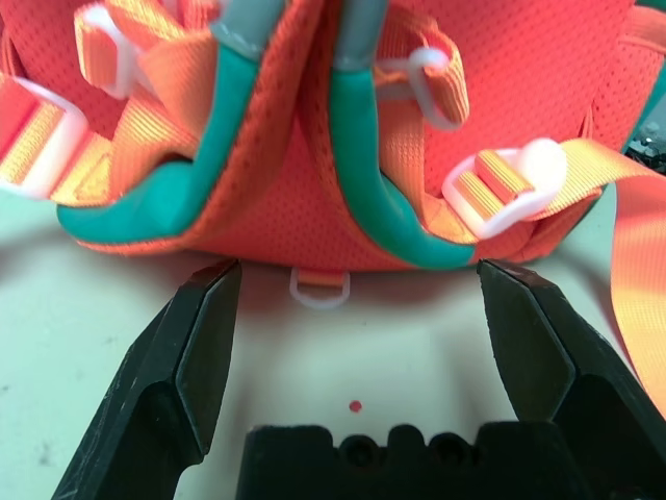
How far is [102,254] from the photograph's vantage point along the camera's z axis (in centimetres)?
16.9

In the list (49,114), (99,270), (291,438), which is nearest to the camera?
(291,438)

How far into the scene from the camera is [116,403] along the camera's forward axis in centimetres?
6.9

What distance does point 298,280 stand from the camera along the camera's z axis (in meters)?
0.166

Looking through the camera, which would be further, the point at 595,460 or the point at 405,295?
the point at 405,295

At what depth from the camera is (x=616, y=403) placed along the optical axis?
0.225 feet

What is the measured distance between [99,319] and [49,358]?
19mm

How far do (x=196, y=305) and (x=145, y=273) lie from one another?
8.6cm

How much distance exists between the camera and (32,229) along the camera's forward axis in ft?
0.572

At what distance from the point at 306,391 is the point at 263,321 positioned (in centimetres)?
3.2

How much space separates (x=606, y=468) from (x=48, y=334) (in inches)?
6.31

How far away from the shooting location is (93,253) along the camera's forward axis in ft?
0.553

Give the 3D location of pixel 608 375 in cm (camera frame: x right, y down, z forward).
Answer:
(5.0, 2.2, 7.2)

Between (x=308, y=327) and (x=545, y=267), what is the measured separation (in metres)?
0.122

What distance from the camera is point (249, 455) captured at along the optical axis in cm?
6.0

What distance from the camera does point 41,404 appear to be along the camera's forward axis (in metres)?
0.123

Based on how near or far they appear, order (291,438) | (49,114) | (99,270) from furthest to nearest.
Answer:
(99,270) > (49,114) > (291,438)

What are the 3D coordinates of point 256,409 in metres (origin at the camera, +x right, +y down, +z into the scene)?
(-0.022, 0.051, 0.130)

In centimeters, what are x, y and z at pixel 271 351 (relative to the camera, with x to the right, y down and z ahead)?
(-2.0, 3.6, 14.6)

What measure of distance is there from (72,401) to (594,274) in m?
0.223

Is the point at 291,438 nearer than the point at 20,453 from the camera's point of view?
Yes

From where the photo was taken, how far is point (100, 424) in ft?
0.215

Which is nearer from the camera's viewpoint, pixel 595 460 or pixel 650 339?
pixel 595 460
